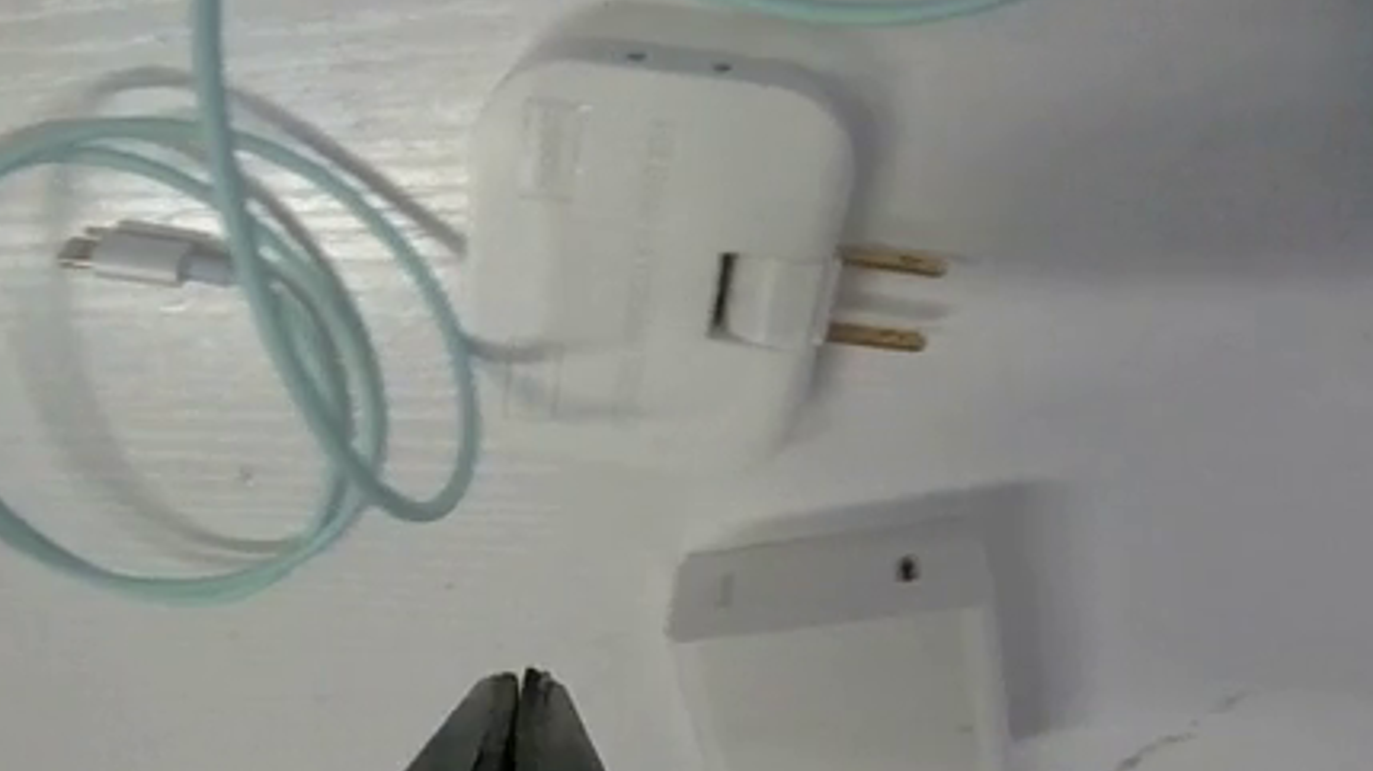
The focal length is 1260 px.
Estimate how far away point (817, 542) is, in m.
0.232
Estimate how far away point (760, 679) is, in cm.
22.0
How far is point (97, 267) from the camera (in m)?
0.222
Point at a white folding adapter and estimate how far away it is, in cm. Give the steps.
Location: (660, 190)
Endpoints: (618, 457), (681, 50)
Span in the image = √((681 - 618)² + (457 - 50)²) = 412 px
True span ≈ 6.5 cm
Distance from the camera = focal length × true span / span in the image = 1260 × 6.5 / 412 = 19.9 cm
